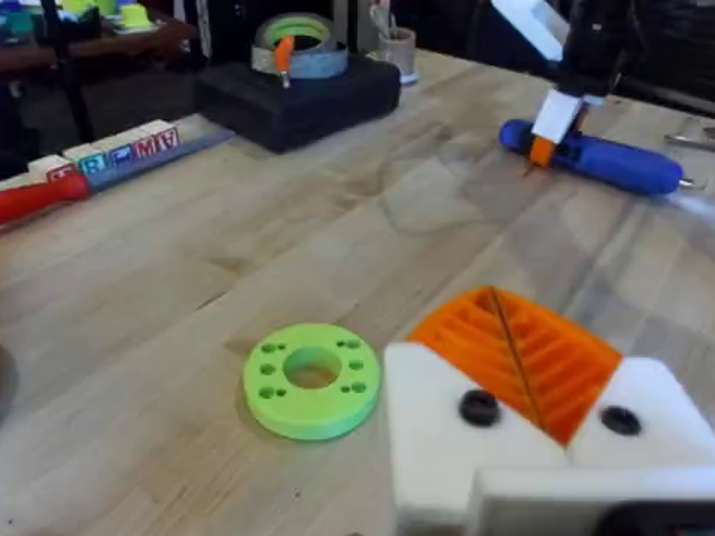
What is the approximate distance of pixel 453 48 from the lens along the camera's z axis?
5.974ft

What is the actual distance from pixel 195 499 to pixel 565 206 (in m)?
0.460

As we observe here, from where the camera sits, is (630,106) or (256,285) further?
(630,106)

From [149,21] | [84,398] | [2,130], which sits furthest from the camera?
[149,21]

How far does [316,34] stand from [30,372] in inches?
22.00

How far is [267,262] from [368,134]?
0.300m

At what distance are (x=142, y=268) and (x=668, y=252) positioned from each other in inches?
18.91

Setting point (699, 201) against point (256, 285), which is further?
point (699, 201)

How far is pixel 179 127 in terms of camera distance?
696 millimetres

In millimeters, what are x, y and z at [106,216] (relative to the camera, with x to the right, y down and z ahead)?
(-243, -50, 528)

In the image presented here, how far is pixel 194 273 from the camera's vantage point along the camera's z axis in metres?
0.461

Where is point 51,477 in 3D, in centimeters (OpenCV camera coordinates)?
(-17.3, 11.8, 30.6)

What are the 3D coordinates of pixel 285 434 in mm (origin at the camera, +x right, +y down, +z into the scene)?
(-44, 100, 326)

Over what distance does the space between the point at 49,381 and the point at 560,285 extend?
0.399m

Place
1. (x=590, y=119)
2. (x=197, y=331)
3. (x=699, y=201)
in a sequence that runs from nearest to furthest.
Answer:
(x=197, y=331) < (x=699, y=201) < (x=590, y=119)

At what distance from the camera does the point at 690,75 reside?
152.9 cm

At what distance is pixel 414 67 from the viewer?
0.880 metres

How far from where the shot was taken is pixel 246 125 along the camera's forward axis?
65.8 centimetres

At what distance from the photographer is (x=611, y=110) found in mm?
815

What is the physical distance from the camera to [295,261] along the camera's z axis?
1.574 ft

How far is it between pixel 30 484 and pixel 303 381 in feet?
0.538

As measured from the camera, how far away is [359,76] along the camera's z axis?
706mm

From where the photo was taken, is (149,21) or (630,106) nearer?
(630,106)
